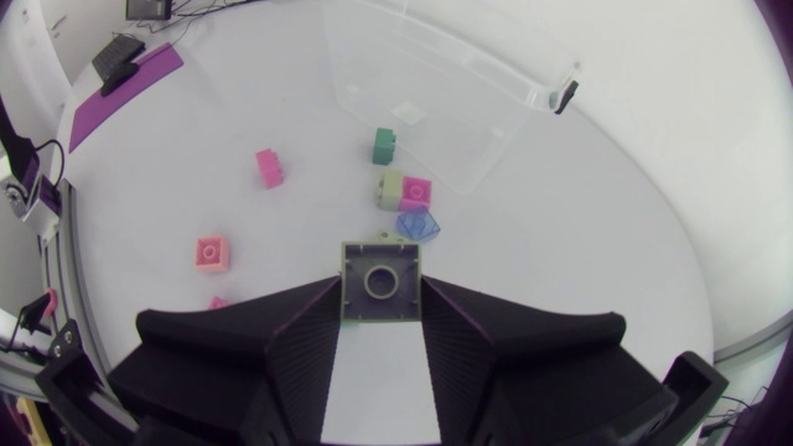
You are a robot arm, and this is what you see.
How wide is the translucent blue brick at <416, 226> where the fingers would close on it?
0.032 m
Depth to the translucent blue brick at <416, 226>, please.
0.275 m
